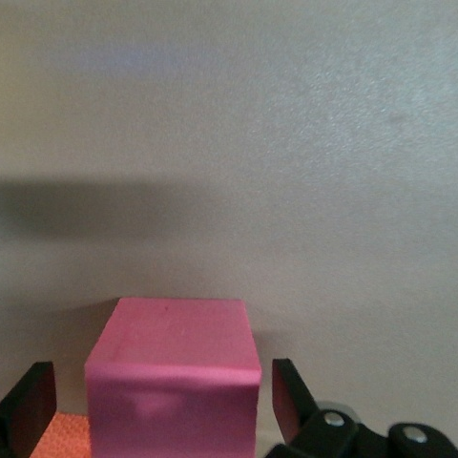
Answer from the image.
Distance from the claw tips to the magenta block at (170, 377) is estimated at 4.3 cm.
